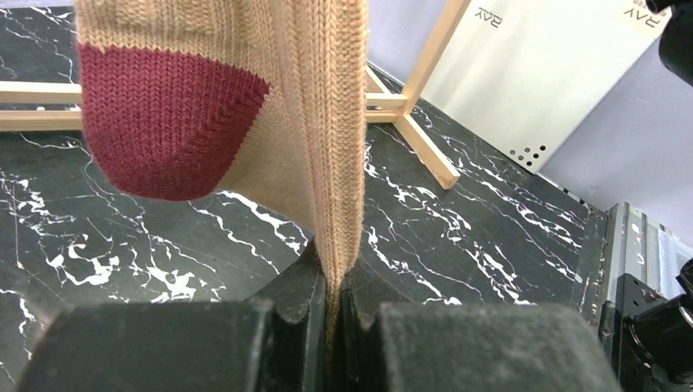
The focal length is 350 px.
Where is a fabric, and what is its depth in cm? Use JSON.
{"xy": [225, 79], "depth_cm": 9.1}
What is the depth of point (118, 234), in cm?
26.8
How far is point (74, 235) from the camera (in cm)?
25.7
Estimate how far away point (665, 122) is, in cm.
49.0
